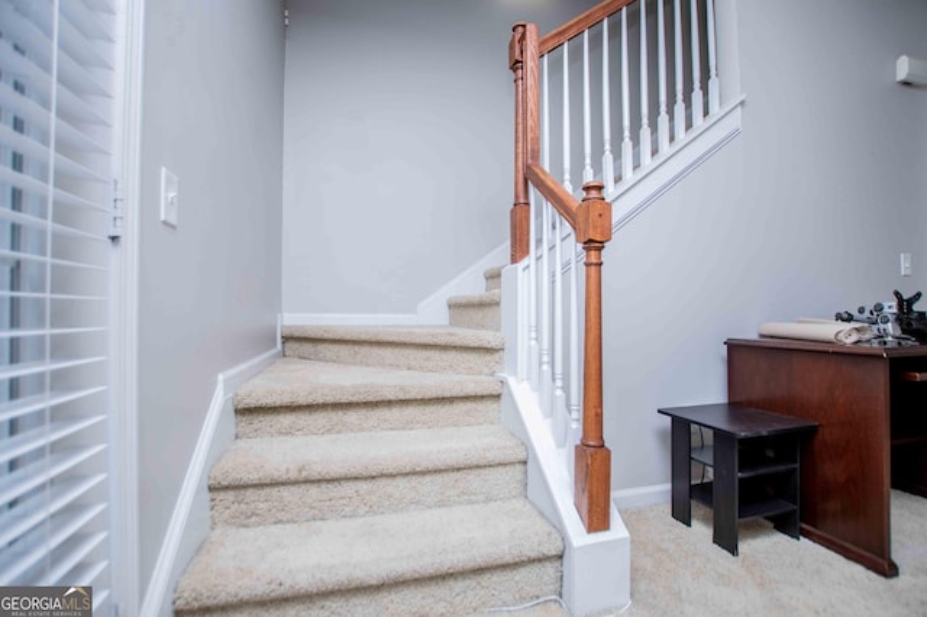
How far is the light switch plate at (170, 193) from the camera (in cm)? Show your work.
Endpoints: (169, 170), (168, 225)
Real span ≈ 13.1 cm
Span in the image = √((169 − 168)² + (225 − 170)²) = 55 px
Focal length ≈ 420 px
Depth = focal length × real span ÷ span in the image = 420 × 13.1 ÷ 55 = 100.0 cm
